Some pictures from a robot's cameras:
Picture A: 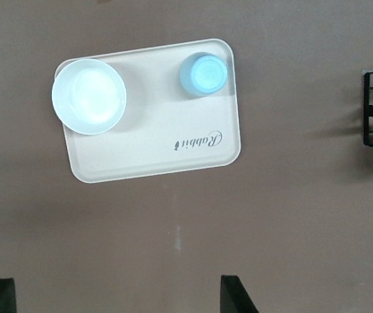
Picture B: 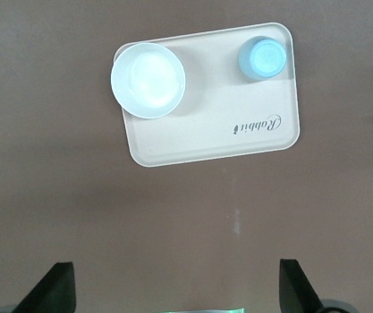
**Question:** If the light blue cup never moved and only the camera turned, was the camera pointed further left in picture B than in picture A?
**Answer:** yes

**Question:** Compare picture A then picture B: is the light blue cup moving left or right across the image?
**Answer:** right

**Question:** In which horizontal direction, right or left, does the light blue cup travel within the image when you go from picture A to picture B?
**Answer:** right

